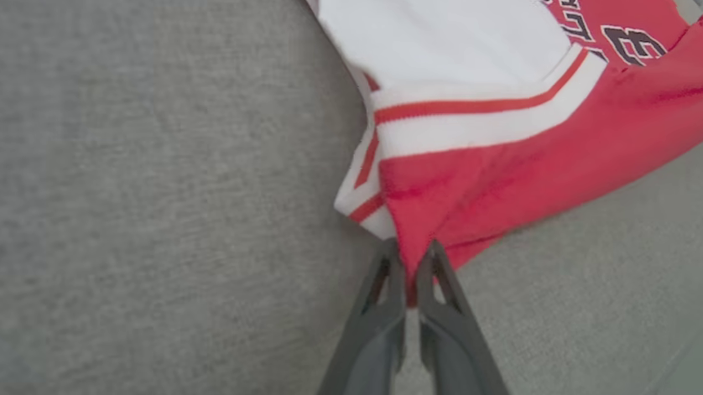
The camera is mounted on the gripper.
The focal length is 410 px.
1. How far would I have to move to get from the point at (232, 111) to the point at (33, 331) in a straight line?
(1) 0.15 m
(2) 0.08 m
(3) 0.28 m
2
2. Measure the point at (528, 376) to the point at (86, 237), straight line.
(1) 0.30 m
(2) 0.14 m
2
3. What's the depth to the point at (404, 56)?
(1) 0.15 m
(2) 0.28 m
1
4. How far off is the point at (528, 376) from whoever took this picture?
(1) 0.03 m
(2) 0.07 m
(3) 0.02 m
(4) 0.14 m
4
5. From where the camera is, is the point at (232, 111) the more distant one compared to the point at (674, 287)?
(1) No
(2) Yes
1
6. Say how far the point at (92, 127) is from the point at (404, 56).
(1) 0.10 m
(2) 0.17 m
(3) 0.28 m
1
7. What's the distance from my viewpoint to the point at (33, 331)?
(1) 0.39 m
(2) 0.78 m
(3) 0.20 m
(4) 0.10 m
4
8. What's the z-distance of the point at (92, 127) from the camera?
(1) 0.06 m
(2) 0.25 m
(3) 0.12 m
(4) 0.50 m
3
